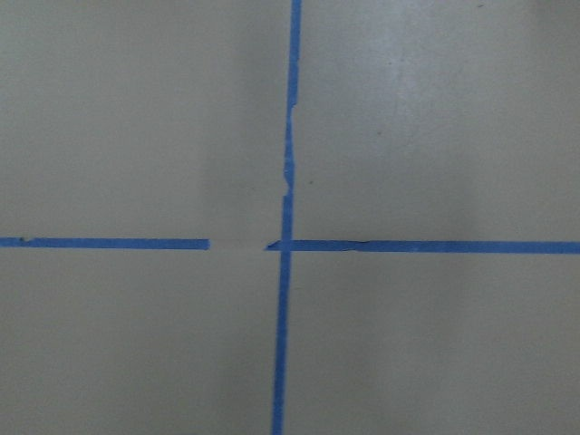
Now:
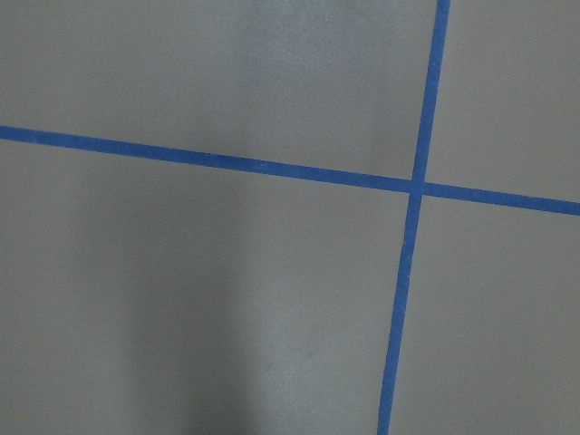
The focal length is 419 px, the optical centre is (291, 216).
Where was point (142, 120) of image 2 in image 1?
[506, 220]
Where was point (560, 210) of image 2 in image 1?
out of view
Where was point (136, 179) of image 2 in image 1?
[509, 274]
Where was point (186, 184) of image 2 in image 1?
[558, 273]
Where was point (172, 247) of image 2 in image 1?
[556, 335]
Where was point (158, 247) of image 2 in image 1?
[541, 336]
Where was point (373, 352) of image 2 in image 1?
out of view
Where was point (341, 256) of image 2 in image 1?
out of view
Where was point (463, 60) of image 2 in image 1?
out of view
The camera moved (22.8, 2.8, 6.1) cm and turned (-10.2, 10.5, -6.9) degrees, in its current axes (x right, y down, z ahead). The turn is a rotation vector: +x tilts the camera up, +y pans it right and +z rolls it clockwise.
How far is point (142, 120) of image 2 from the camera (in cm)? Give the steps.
In image 1: (506, 220)
Lens distortion: small
Without the rotation = (506, 220) rotated by (10.2, -10.5, 6.9) degrees = (420, 167)
Disparity in x = 420 - 142 = 278 px
Pixels from centre = 420 - 291 = 129 px
Depth = (focal length * move right - pixels from centre * move ahead) / disparity = (419 * 22.8 - 129 * 6.1) / 278 = (9553.2 - 786.9) / 278 = 8766.3 / 278 = 31.5 cm
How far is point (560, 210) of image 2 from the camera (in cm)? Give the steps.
In image 1: out of view, so can't triangulate
Depth ~ 32.8 cm
